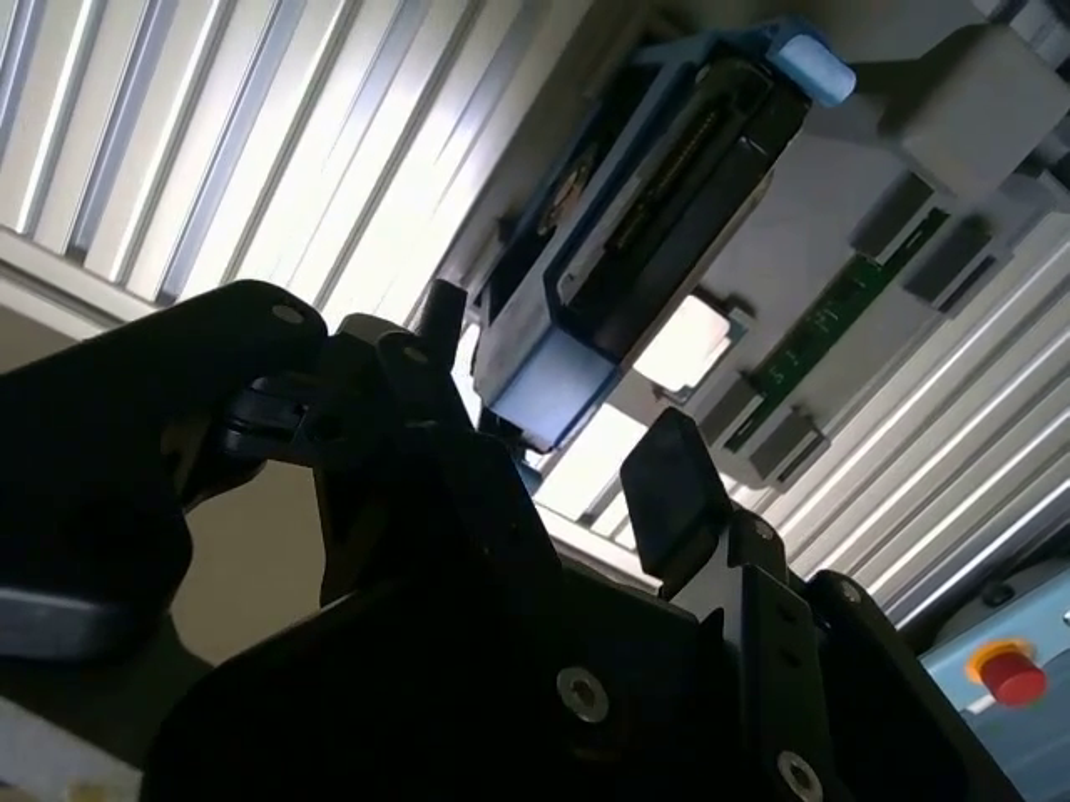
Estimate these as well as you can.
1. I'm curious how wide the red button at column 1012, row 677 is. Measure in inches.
1.1 inches
